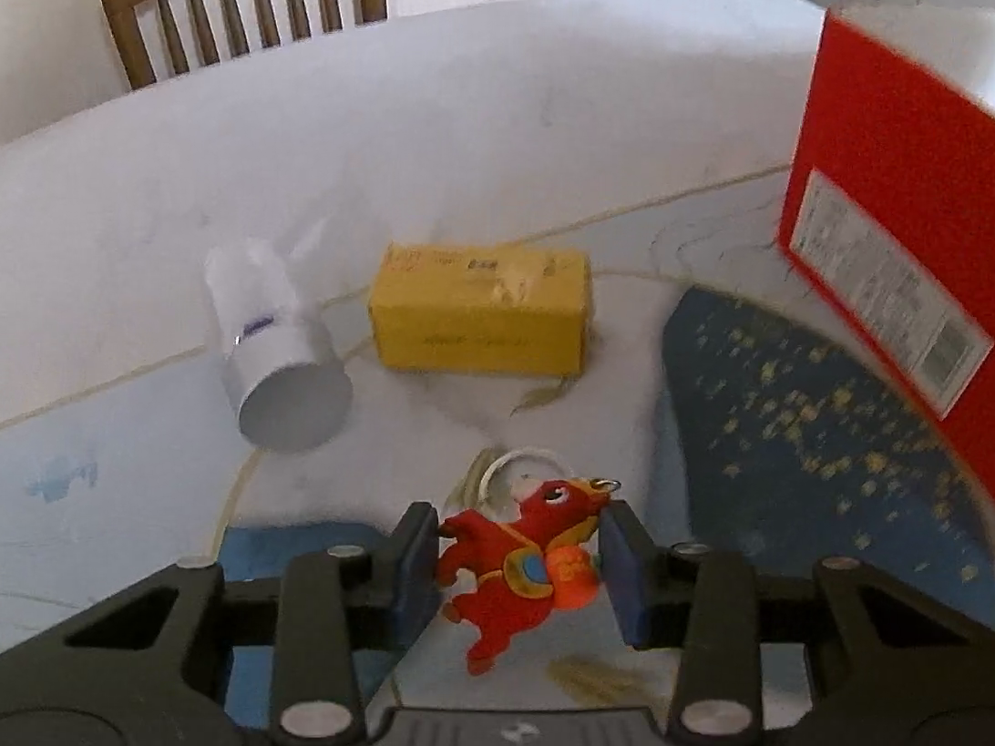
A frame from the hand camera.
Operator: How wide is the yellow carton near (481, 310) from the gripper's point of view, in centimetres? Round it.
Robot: The yellow carton near (481, 310): about 4 cm.
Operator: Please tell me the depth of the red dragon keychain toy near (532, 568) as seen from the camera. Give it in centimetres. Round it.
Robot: 14 cm, roughly.
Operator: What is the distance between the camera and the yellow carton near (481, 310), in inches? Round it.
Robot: The yellow carton near (481, 310) sits about 8 in away.
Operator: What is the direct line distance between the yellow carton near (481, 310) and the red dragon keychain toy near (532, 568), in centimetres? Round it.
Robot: My estimate is 9 cm.
